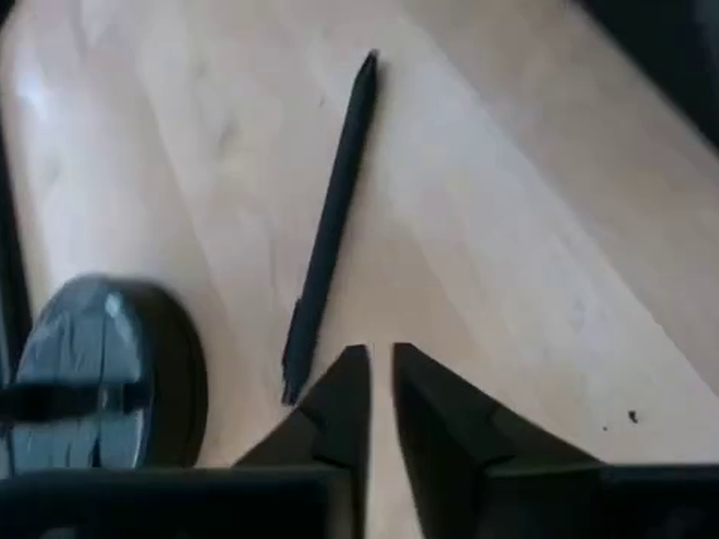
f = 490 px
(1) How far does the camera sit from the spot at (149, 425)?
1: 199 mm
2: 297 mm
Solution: 1: 199 mm
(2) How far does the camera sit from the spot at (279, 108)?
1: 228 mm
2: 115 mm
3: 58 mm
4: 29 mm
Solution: 1: 228 mm
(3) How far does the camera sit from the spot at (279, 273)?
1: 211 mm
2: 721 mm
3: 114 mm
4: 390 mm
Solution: 1: 211 mm
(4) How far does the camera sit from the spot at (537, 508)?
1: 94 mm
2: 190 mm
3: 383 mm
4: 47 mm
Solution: 4: 47 mm
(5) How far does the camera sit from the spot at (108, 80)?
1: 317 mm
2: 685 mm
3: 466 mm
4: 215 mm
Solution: 1: 317 mm
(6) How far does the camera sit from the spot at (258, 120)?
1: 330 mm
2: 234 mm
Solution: 2: 234 mm
